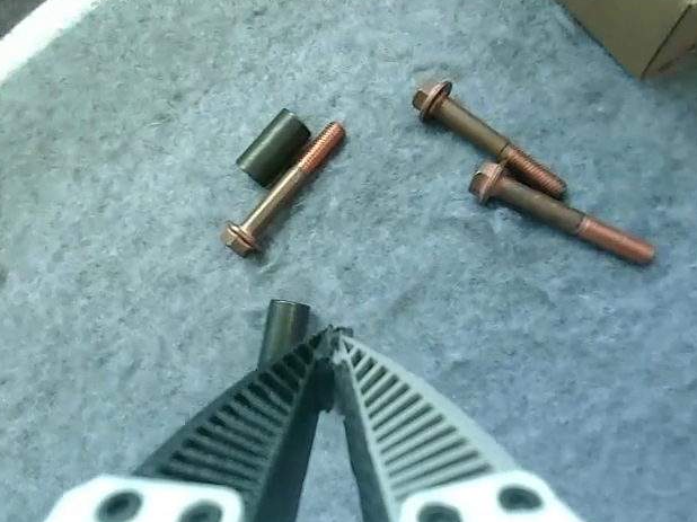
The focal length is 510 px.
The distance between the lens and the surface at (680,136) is 206 millimetres.
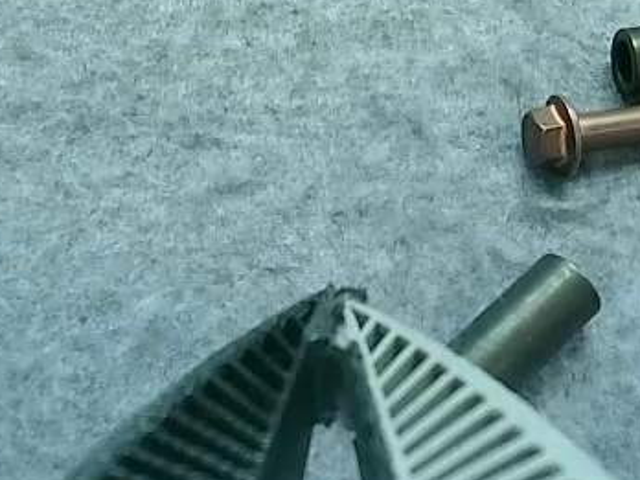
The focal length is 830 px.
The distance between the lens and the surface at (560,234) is 203 millimetres.
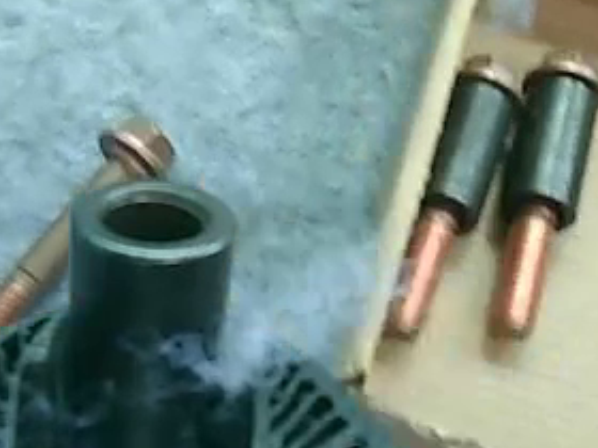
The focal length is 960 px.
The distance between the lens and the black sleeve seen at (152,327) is 107 millimetres.
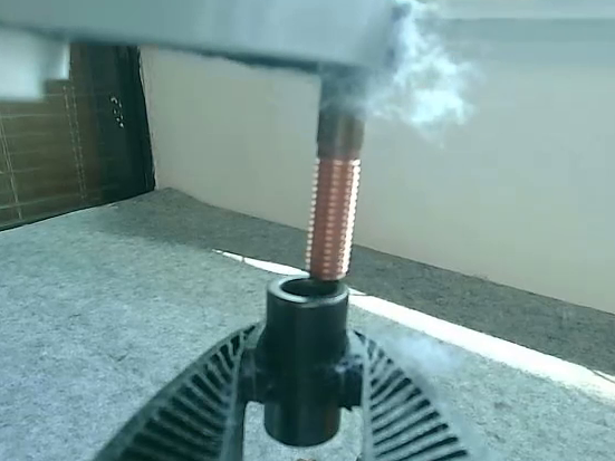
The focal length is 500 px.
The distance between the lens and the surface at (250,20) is 63 millimetres.
